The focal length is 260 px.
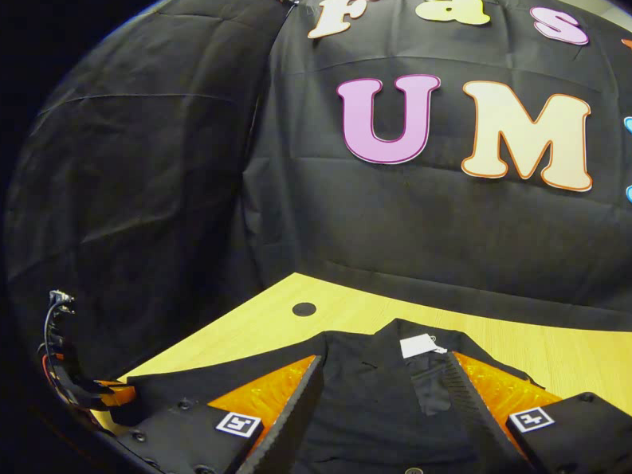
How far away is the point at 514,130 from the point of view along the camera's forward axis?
1.544 feet

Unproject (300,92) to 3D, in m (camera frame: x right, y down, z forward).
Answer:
(-0.092, -0.590, 0.823)

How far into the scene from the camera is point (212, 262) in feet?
3.06

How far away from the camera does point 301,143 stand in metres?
0.87

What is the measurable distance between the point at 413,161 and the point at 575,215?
47.6 cm

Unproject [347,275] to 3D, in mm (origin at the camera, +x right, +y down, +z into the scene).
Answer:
(104, 144, 871)

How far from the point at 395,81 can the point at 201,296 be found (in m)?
1.02

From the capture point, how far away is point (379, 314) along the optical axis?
53.9 centimetres

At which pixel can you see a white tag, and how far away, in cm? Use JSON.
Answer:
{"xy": [418, 345], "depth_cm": 41.7}

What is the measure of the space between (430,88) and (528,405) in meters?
0.78

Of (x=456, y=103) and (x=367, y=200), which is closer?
(x=456, y=103)

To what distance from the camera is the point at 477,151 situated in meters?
0.55

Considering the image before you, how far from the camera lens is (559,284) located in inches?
18.86

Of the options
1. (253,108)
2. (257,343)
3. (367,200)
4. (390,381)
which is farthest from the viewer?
(253,108)

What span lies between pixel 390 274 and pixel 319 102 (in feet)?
2.27

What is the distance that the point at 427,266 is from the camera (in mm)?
703

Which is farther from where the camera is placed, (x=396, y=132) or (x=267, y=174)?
(x=267, y=174)

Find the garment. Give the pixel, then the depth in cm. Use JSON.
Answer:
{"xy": [384, 431], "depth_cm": 24.1}

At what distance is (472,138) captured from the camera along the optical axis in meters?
0.55
